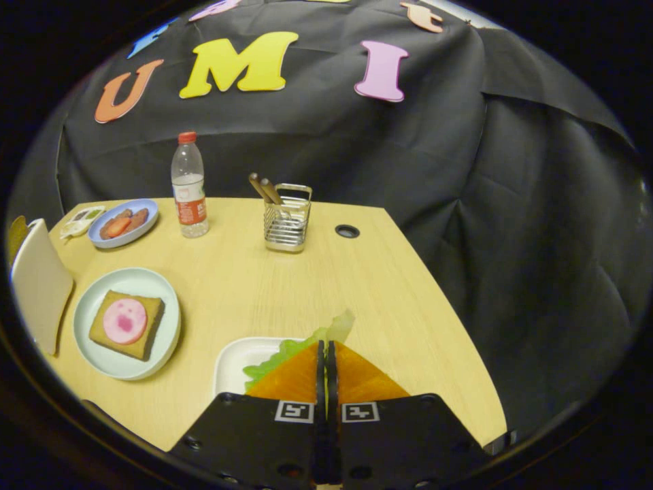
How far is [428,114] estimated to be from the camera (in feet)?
1.851

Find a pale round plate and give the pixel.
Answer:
[163,350]

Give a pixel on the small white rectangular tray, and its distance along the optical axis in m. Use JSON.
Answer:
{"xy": [235, 364], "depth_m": 0.200}

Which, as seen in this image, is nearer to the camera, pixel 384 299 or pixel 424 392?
pixel 424 392

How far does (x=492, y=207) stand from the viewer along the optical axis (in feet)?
1.849

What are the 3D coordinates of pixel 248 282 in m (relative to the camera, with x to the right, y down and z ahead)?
(-0.125, 0.067, 0.331)

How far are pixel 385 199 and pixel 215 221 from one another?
0.587 m

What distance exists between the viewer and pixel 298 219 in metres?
0.426

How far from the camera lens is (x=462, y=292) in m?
0.681

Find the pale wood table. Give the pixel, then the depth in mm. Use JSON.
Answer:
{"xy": [275, 286], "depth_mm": 335}

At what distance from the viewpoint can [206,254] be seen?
0.370 metres

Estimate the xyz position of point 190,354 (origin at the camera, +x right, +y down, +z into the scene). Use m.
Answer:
(-0.170, 0.151, 0.195)

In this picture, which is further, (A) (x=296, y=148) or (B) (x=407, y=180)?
(B) (x=407, y=180)

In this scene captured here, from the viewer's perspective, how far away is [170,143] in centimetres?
51.4

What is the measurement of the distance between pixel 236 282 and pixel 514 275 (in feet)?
2.413

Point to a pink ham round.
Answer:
(126, 323)

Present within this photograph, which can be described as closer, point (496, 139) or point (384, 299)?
point (384, 299)

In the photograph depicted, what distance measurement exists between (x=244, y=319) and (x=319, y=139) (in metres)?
0.629

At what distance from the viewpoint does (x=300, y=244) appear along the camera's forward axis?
1.381 feet

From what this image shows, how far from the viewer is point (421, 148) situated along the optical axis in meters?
0.650

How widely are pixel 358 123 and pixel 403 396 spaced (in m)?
0.759

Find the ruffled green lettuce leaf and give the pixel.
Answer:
(296, 348)
